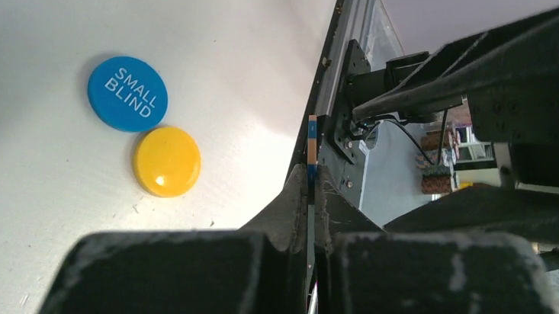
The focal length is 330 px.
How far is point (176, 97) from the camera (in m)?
0.246
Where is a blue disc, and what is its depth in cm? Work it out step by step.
Location: (127, 93)
Edges: (88, 94), (167, 94)
Size in pixels = 167 - 88 = 79 px
Physical size: about 4.9 cm
Depth = focal length * physical size / size in pixels = 330 * 4.9 / 79 = 20.5 cm
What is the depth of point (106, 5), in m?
0.210
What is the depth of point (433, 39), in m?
0.750
